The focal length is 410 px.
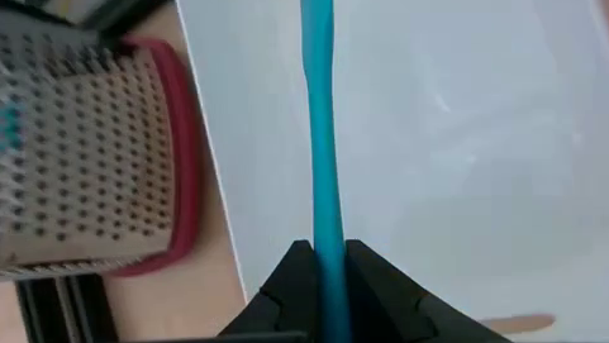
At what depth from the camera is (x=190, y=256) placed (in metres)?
0.262

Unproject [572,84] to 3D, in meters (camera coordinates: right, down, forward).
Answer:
(0.112, -0.036, 0.174)

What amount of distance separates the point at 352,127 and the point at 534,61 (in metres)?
0.086

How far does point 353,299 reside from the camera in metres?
0.085

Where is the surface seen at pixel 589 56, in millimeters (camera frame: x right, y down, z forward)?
(117, -47, 172)

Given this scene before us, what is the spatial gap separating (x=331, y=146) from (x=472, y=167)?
0.112 meters

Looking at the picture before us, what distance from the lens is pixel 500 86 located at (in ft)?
0.609

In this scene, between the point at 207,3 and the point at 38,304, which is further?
the point at 38,304

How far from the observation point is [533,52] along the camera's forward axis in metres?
0.180

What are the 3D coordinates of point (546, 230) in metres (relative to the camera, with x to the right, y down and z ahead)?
(0.104, 0.026, 0.178)

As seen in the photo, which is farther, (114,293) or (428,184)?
(114,293)

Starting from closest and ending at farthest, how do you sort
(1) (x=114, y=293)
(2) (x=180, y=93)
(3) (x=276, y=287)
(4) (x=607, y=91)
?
(3) (x=276, y=287), (4) (x=607, y=91), (2) (x=180, y=93), (1) (x=114, y=293)

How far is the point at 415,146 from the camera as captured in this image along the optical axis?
0.202 metres

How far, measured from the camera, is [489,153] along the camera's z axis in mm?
188

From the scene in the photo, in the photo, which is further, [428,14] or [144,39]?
[144,39]

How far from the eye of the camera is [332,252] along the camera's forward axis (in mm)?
92

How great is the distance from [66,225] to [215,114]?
0.096 meters

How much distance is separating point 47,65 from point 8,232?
0.083 meters

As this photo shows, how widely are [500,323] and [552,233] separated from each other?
0.153ft

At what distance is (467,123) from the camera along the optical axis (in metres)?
0.192

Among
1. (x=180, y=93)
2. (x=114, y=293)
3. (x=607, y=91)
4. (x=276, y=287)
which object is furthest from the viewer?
(x=114, y=293)

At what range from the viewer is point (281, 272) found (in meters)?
0.085

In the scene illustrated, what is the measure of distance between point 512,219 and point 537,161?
1.08 inches
